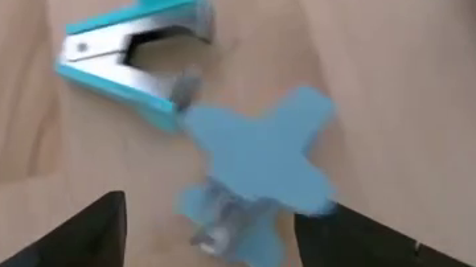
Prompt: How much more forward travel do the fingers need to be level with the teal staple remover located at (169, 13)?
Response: It's 0.048 m.

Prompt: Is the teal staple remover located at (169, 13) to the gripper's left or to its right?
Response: Left, judging by the image.

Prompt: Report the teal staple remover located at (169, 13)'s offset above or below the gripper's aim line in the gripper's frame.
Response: Go 0.046 m up.

